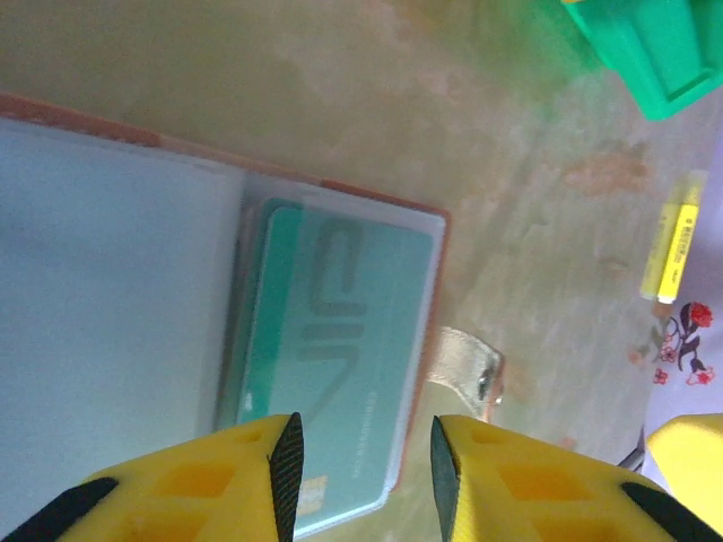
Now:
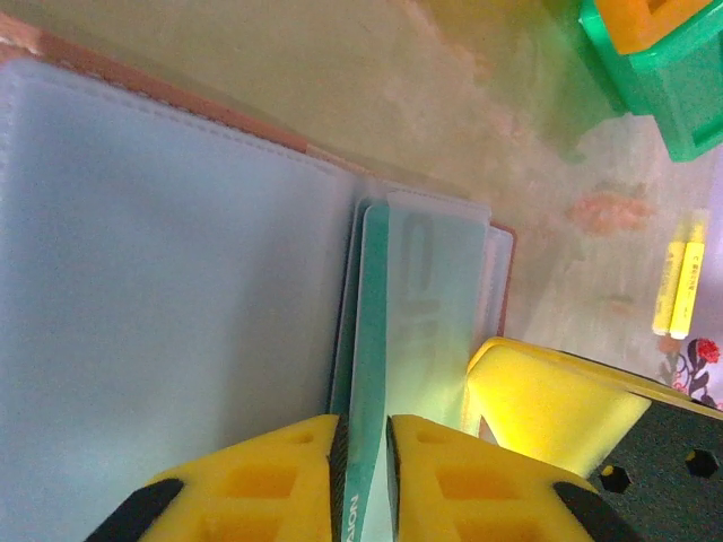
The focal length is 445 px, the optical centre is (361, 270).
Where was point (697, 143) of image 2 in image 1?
[671, 100]
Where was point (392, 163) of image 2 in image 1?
[289, 127]
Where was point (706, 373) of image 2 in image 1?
[697, 337]
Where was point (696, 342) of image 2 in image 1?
[689, 306]
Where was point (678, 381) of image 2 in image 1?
[668, 344]
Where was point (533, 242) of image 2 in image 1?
[480, 207]
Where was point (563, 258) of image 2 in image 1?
[519, 223]
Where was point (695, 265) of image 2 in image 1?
[687, 228]
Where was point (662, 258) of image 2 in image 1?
[652, 220]
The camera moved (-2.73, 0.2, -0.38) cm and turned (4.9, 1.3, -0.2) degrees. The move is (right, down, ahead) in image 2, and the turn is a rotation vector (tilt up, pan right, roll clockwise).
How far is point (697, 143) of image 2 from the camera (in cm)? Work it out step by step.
Same point in image 1: (671, 100)
Lens distortion: small
Corrected for the turn = (671, 100) rotated by (-4.9, -1.3, 0.2) degrees = (648, 146)
Shift in x = 648 − 697 = -49 px
Pixels from centre = 648 − 361 = 287 px
Depth = (focal length × move right − pixels from centre × move ahead) ÷ shift = (445 × (-2.73) − 287 × (-0.38)) ÷ (-49) = (-1214.85 − (-109.06)) ÷ (-49) = -1105.79 ÷ (-49) = 22.6 cm
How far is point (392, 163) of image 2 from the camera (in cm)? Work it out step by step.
Same point in image 1: (289, 127)
Lens distortion: small
Corrected for the turn = (289, 127) rotated by (-4.9, -1.3, 0.2) degrees = (281, 167)
Shift in x = 281 − 392 = -111 px
Pixels from centre = 281 − 361 = -80 px
Depth = (focal length × move right − pixels from centre × move ahead) ÷ shift = (445 × (-2.73) − (-80) × (-0.38)) ÷ (-111) = (-1214.85 − 30.4) ÷ (-111) = -1245.25 ÷ (-111) = 11.2 cm
